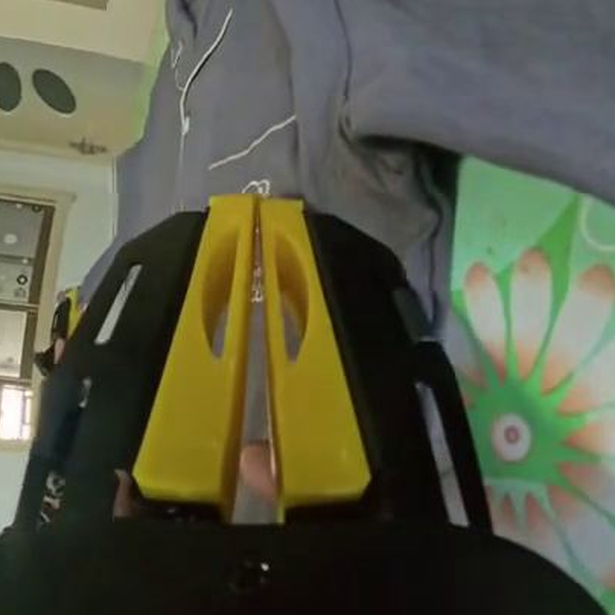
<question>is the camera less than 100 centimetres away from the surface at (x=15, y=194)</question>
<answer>nope</answer>
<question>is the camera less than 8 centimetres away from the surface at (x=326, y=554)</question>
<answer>yep</answer>
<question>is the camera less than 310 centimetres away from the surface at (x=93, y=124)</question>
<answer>yep</answer>
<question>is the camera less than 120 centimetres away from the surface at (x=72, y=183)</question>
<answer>nope</answer>
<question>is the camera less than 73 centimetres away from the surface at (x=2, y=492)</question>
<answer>nope</answer>
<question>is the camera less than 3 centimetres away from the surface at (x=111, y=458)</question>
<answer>nope</answer>
